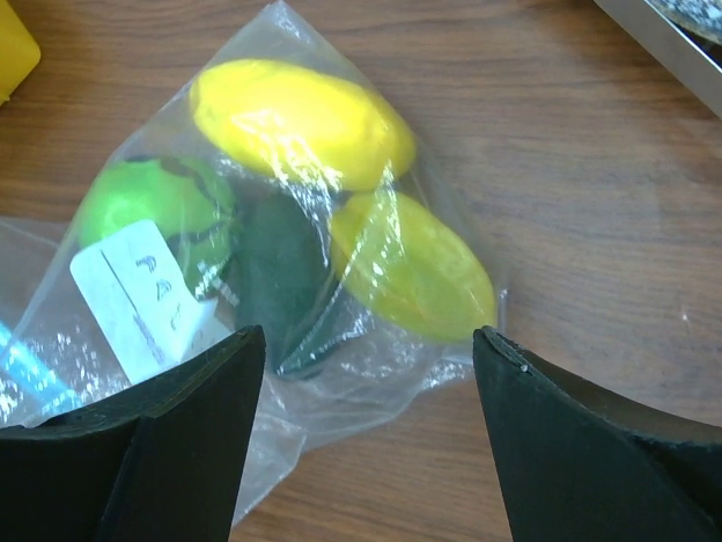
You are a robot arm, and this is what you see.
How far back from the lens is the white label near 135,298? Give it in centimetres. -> around 18.9 cm
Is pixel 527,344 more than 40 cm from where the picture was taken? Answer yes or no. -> no
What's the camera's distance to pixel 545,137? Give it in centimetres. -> around 23.8 cm
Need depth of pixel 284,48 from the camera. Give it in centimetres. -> around 21.4 cm
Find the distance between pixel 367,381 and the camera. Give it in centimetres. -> around 27.0 cm
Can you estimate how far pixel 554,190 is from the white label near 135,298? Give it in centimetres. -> around 20.8 cm
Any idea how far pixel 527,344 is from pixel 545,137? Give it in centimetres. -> around 11.1 cm
